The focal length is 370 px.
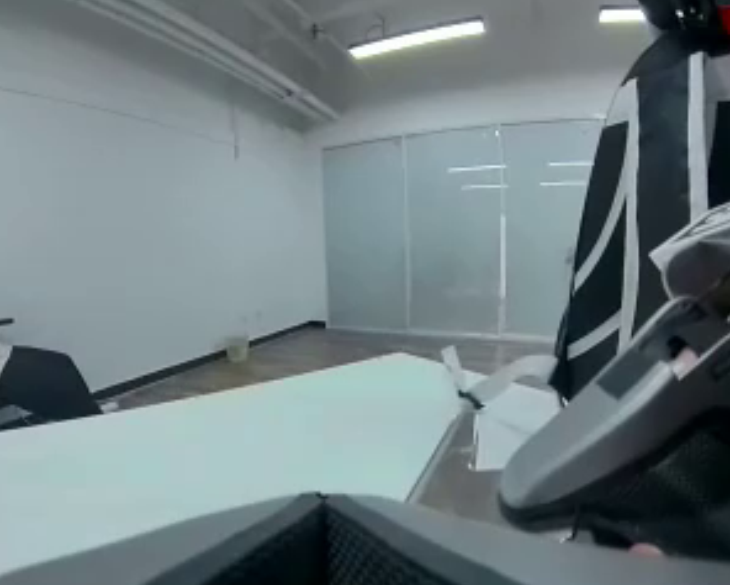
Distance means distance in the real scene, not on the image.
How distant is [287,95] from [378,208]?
65.12 inches

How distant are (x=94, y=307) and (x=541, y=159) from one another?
4319 millimetres

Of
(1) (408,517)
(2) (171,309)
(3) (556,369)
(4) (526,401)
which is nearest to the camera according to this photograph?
(1) (408,517)

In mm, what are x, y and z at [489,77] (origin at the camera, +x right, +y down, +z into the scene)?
(1440, -2429, 3911)

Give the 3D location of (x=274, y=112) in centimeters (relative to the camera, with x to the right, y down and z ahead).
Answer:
(-101.7, -214.2, 410.8)

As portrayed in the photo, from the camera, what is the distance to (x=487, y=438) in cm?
38.1

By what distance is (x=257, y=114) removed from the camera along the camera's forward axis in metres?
3.821

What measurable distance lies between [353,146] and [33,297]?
3.828m

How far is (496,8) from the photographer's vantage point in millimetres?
3526

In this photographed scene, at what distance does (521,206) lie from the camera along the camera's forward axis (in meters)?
3.859

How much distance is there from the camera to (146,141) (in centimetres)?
252.9

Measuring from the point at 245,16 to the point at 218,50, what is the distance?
786 mm

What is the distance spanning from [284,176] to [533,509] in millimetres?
4523

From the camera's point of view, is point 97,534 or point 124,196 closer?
point 97,534

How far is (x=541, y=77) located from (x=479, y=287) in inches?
95.65

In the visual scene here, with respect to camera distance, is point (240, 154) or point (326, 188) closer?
point (240, 154)

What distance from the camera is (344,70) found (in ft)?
14.846

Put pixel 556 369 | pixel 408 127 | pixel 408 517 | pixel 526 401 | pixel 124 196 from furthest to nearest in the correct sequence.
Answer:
pixel 408 127 → pixel 124 196 → pixel 526 401 → pixel 556 369 → pixel 408 517

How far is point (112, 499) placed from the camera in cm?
24.7

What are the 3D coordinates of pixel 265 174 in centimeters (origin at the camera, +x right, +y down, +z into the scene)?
(-107.9, -132.3, 393.7)

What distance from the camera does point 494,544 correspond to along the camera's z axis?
7.3 centimetres

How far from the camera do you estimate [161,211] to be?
106.01 inches

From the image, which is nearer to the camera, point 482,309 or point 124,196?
point 124,196
